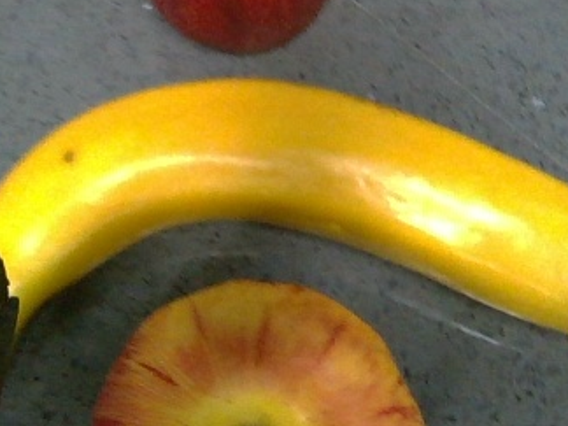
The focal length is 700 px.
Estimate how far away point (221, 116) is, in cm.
18.5
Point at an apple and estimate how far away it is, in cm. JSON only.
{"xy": [255, 402], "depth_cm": 13.2}
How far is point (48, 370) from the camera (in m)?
0.196
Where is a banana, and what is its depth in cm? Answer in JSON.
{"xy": [337, 165], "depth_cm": 17.9}
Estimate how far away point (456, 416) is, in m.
0.187
